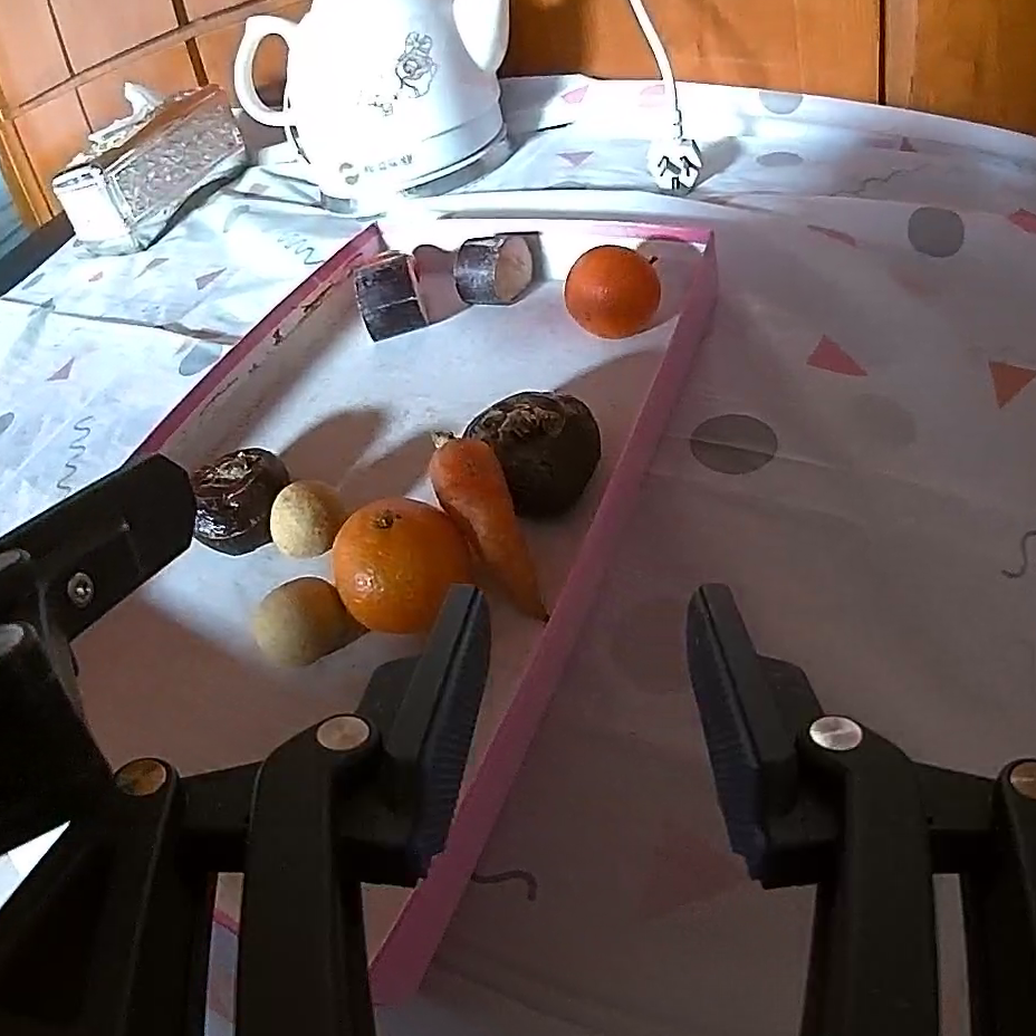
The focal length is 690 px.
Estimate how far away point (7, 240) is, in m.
2.556
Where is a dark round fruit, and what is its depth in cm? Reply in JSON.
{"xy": [543, 438], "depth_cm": 20.9}
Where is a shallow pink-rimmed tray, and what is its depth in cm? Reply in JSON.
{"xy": [176, 680], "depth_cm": 18.2}
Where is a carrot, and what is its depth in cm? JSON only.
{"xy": [468, 483], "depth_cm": 18.9}
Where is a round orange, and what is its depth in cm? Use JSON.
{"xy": [400, 554], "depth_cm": 17.4}
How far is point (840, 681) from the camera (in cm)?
16.5
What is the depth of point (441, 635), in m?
0.101
